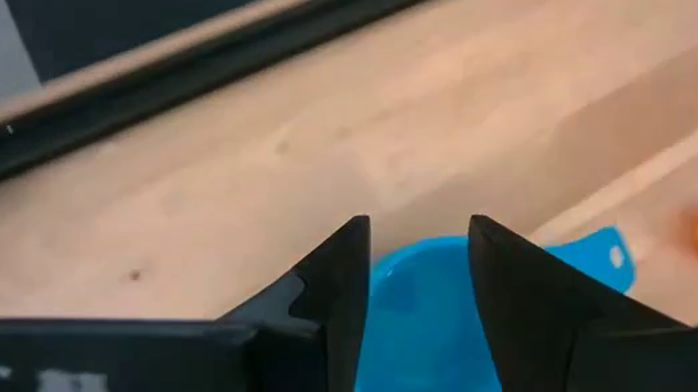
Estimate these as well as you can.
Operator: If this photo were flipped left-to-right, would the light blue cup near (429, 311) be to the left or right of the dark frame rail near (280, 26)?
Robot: left
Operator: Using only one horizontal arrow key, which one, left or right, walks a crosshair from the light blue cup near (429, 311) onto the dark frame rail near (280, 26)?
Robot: left
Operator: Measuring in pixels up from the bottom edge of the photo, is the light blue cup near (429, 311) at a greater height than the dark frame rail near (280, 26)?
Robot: no
